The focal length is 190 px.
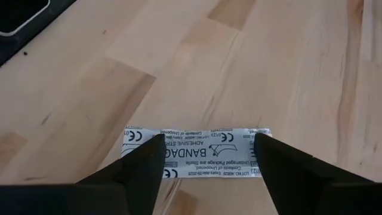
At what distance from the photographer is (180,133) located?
0.105m

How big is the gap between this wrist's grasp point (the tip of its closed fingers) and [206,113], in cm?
1.6

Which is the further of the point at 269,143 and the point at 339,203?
the point at 269,143

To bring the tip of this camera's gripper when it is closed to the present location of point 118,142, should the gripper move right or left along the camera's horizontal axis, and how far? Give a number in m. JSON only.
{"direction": "left", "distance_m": 0.050}

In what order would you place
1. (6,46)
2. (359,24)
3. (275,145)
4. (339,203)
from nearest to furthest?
(339,203) < (275,145) < (6,46) < (359,24)

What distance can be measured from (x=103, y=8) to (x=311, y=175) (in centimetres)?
15.4

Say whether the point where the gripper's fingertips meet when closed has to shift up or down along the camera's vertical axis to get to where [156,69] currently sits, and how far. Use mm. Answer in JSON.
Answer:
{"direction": "up", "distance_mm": 42}

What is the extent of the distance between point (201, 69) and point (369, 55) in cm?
13.1

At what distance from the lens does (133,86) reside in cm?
11.4

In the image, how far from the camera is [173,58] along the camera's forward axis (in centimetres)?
12.4

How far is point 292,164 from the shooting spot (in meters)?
0.072

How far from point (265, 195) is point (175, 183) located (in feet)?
0.152

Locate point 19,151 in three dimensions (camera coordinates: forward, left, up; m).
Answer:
(0.093, 0.085, -0.021)

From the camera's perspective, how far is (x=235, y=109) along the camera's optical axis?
115 mm

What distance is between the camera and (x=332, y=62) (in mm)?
139

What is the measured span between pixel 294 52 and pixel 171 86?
92 mm

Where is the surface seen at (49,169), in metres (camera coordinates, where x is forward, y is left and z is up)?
(0.092, 0.069, -0.029)

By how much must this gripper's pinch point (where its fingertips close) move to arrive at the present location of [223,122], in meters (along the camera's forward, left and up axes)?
(0.002, -0.006, 0.010)

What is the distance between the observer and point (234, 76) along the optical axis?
12.4cm

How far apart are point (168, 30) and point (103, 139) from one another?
0.268 ft

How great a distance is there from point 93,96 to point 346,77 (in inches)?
6.50

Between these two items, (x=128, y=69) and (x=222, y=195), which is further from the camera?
(x=128, y=69)

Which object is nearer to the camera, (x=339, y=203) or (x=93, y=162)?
(x=339, y=203)

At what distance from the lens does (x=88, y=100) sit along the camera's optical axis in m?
0.107

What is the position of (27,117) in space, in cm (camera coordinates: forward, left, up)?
(10.0, 8.7, -0.5)

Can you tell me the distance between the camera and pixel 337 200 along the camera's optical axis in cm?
5.3

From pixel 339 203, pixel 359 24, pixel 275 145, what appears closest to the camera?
pixel 339 203
